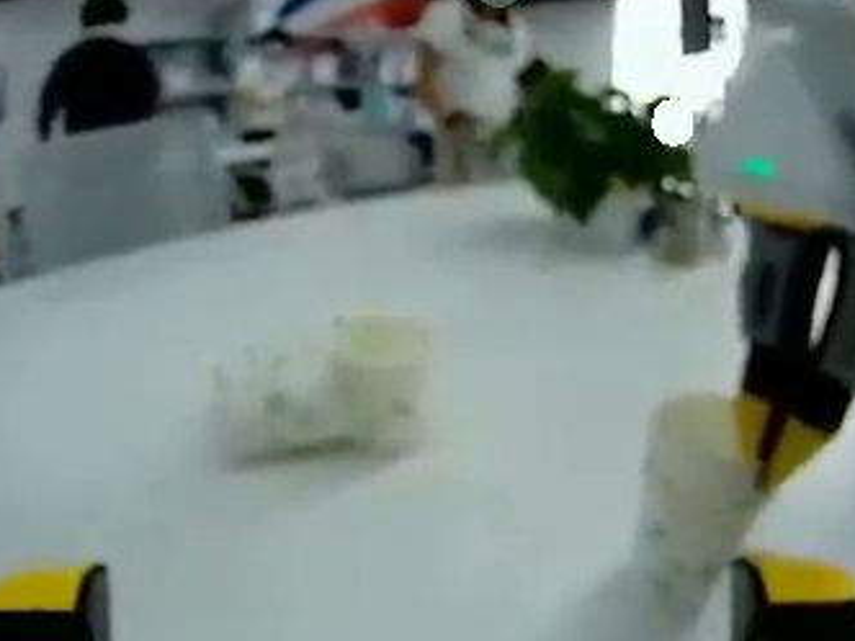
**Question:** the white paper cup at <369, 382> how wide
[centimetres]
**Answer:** Roughly 6.3 cm

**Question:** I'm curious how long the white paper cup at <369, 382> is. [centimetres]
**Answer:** Roughly 9.8 cm

